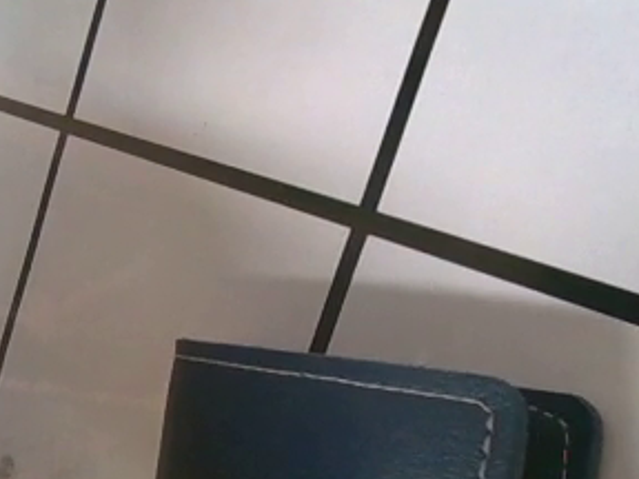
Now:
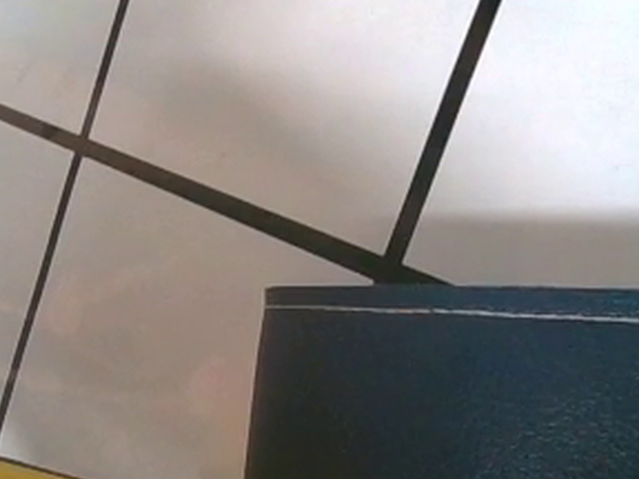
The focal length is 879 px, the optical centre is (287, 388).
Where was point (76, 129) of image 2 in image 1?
[61, 110]
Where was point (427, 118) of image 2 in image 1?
[394, 81]
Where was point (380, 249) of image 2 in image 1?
[356, 199]
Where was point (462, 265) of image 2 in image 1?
[431, 208]
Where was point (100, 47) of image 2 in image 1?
[82, 31]
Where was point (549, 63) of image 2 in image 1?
[505, 19]
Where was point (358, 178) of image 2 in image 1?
[332, 136]
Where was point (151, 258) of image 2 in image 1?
[137, 225]
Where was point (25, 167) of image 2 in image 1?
[10, 149]
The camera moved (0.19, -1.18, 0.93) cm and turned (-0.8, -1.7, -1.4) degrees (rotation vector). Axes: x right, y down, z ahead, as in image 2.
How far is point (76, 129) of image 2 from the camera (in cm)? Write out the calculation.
In image 1: (61, 110)
Lens distortion: small
With the camera's turn undone = (61, 110) rotated by (0.8, 1.7, 1.4) degrees = (95, 93)
Shift in y = 93 − 129 = -36 px
Pixels from centre = 93 − 388 = -295 px
Depth = (focal length × move down − pixels from centre × move ahead) ÷ shift = (879 × (-1.18) − (-295) × 0.93) ÷ (-36) = (-1037.22 − (-274.35)) ÷ (-36) = -762.87 ÷ (-36) = 21.2 cm
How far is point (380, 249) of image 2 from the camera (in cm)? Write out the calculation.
In image 1: (356, 199)
Lens distortion: small
With the camera's turn undone = (356, 199) rotated by (0.8, 1.7, 1.4) degrees = (387, 188)
Shift in y = 188 − 249 = -61 px
Pixels from centre = 188 − 388 = -200 px
Depth = (focal length × move down − pixels from centre × move ahead) ÷ shift = (879 × (-1.18) − (-200) × 0.93) ÷ (-61) = (-1037.22 − (-186)) ÷ (-61) = -851.22 ÷ (-61) = 14.0 cm
